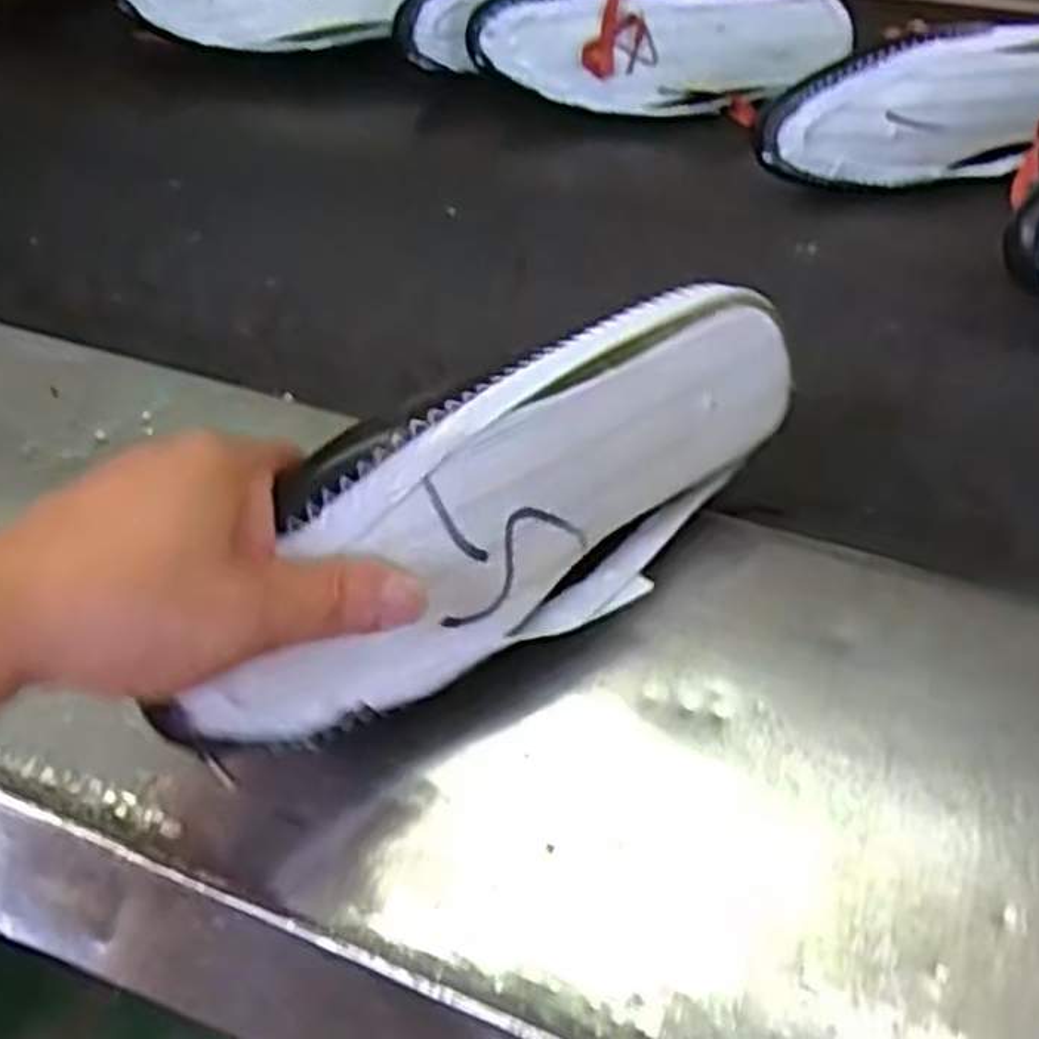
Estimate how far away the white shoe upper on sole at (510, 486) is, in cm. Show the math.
Endpoints: (146, 710), (784, 420)
Actual size ≈ 25.9 cm
Size in pixels = √((784 − 146)² + (710 − 420)²) = 701 px
Focal length ≈ 1100 px
Distance from the camera = focal length × actual size / size in pixels = 1100 × 25.9 / 701 = 40.6 cm
